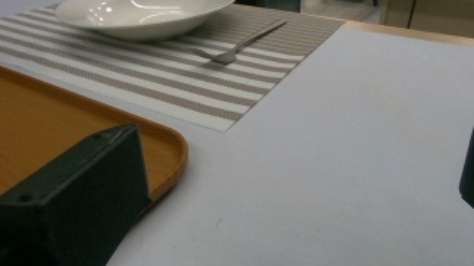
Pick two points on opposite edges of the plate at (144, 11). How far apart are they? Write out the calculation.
Real span ≈ 18.9 cm
Edges: (56, 11), (218, 11)
Apparent span = 218 − 56 = 162 px
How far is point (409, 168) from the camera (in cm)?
20.1
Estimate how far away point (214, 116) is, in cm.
25.0
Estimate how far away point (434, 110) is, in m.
0.254
